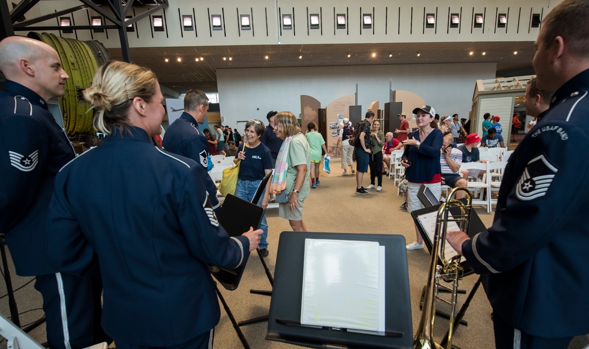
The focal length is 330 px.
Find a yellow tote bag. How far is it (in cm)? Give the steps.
Pixel: (230, 178)
Edges: (223, 195), (244, 142)
Apparent span = sqrt((244 - 223)^2 + (195 - 142)^2) = 57 px
Physical span: about 45.9 cm
Depth = focal length * physical span / apparent span = 330 * 45.9 / 57 = 265.7 cm
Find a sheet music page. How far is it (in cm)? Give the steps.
Pixel: (341, 283)
Edges: (333, 240), (351, 327)
Apparent span = sqrt((351 - 333)^2 + (327 - 240)^2) = 89 px
Physical span: about 30.2 cm
Depth = focal length * physical span / apparent span = 330 * 30.2 / 89 = 112.0 cm
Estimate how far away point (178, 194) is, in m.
1.01
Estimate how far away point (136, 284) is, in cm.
106.3
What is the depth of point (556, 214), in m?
0.95
